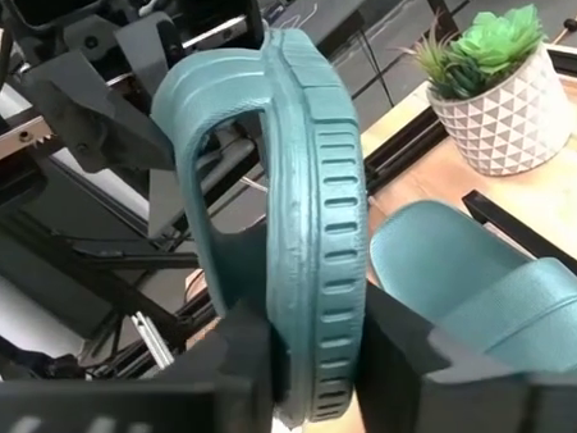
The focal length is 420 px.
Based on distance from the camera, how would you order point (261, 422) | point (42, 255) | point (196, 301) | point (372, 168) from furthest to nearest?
point (196, 301)
point (372, 168)
point (42, 255)
point (261, 422)

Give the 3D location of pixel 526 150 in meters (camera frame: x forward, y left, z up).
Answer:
(0.501, -0.283, 0.078)

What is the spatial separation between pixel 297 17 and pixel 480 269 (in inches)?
44.91

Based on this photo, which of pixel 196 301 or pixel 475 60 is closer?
pixel 475 60

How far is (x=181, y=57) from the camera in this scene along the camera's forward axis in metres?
0.182

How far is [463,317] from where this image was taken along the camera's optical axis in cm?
20.3

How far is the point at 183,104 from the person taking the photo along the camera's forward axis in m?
0.101

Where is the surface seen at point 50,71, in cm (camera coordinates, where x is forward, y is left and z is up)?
(17.3, 10.2, 6.2)

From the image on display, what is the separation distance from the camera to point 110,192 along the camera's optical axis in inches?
133.30

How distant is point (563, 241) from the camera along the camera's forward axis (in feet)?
1.434

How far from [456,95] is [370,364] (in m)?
0.477

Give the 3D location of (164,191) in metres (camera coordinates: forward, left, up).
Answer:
(1.242, 0.377, 0.075)

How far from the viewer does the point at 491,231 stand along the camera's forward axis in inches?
11.40

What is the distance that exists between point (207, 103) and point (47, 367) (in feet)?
2.557

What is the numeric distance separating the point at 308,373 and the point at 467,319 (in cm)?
14.6

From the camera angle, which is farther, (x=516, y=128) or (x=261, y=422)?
(x=516, y=128)

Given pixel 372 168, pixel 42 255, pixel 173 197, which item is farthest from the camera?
pixel 173 197

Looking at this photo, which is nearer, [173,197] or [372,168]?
[372,168]

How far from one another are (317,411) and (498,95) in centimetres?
46.9

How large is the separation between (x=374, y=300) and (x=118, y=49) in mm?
162

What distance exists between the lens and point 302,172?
0.249ft

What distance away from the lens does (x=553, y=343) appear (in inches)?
7.11

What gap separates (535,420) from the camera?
3.9 cm
